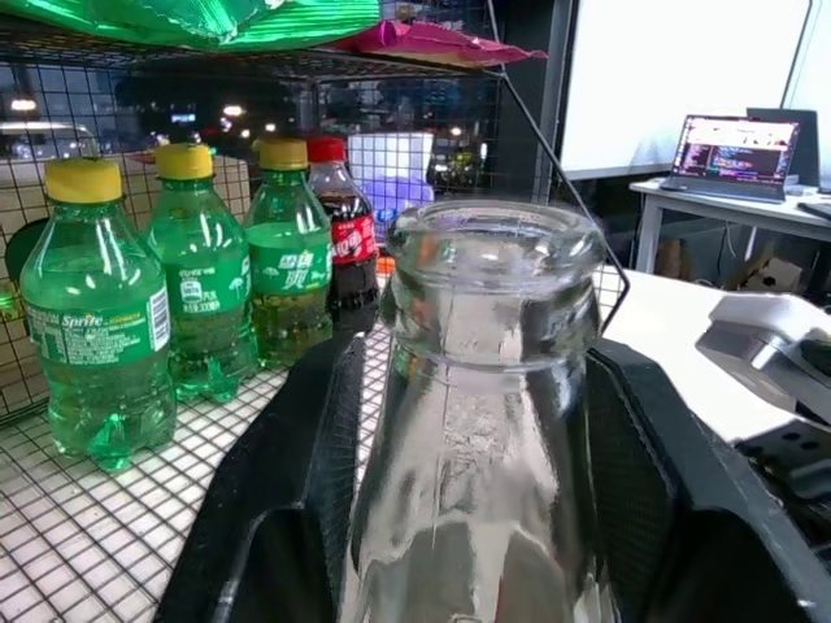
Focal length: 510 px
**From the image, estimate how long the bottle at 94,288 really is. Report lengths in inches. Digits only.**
6.4

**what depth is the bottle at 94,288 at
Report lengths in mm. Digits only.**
242

